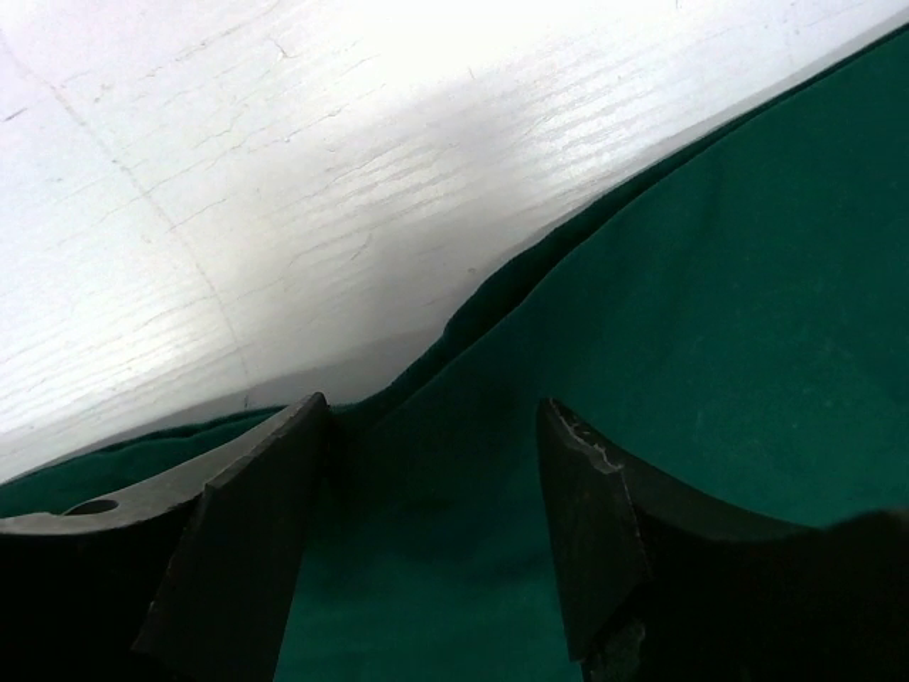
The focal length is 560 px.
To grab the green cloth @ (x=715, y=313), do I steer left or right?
right

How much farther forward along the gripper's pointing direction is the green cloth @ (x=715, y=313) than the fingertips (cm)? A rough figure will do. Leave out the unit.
4

